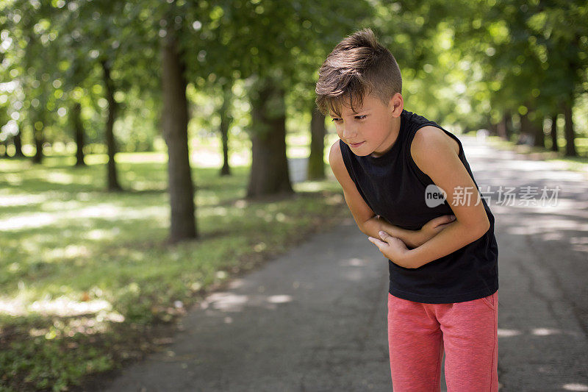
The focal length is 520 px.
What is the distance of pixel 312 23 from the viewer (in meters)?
7.88

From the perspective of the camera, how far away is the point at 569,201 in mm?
11648

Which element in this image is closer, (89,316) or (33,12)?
(89,316)

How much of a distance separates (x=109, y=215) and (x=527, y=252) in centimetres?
1096

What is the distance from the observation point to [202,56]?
8023 mm

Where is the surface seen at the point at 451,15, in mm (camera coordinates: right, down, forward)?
(4982, -5691, 16438)

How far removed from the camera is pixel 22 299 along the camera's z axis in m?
6.73

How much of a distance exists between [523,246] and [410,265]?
6660mm

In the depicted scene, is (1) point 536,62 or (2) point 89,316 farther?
(1) point 536,62

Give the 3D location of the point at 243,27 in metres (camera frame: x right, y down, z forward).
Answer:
(-0.76, -2.53, 7.82)

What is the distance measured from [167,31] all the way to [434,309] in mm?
6954

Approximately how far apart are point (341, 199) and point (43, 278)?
28.9 ft

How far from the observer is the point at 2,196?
64.7ft

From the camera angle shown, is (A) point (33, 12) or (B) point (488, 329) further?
(A) point (33, 12)

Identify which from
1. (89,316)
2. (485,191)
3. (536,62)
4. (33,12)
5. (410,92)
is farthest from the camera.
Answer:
(410,92)

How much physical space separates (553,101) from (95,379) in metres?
21.5

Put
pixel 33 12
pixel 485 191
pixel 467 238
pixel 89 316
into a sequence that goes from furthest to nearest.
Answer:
pixel 33 12, pixel 89 316, pixel 485 191, pixel 467 238

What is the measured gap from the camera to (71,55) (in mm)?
8250

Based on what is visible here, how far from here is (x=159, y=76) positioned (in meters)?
12.1

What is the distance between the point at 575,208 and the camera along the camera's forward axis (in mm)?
10695

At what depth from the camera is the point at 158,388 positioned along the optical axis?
13.4 ft

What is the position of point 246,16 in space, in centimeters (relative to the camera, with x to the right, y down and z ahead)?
(-69, -260, 754)

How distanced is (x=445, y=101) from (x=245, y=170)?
118 feet
